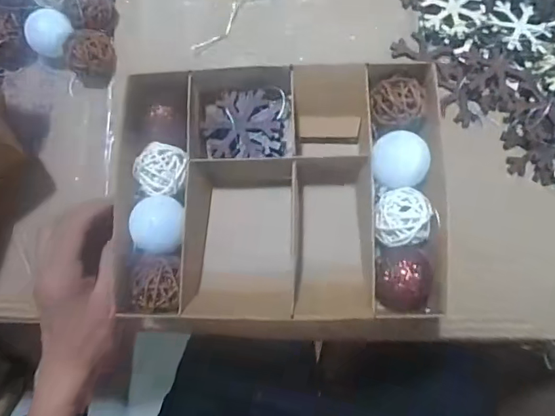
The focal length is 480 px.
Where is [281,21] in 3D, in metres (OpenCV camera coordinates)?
(0.003, -0.161, 0.414)

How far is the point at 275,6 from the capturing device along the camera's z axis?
41.7 centimetres

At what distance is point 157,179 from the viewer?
0.322 m

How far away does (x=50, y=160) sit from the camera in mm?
414

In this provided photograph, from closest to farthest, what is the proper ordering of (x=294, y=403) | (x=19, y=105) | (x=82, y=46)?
(x=82, y=46) → (x=19, y=105) → (x=294, y=403)

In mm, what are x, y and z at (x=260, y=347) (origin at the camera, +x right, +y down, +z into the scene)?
(-19, 150, 518)

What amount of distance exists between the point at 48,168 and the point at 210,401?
278mm

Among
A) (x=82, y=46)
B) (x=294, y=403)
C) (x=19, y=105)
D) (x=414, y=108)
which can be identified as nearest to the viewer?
(x=414, y=108)

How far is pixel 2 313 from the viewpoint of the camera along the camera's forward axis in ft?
1.354

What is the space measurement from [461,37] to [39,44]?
1.153 ft

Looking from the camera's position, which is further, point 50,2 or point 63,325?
point 50,2

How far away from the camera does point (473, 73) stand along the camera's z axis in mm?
386

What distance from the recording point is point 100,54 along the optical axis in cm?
39.8

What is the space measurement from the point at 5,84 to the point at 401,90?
13.49 inches

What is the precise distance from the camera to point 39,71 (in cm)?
42.1

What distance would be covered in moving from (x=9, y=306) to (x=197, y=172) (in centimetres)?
22.8

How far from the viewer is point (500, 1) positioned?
1.299 ft

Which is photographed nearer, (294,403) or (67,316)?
(67,316)

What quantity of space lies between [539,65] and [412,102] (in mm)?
139

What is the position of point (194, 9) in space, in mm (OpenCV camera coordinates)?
(-72, -172, 417)

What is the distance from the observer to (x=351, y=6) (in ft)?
1.357

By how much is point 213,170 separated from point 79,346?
6.14 inches

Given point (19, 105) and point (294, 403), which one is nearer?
point (19, 105)
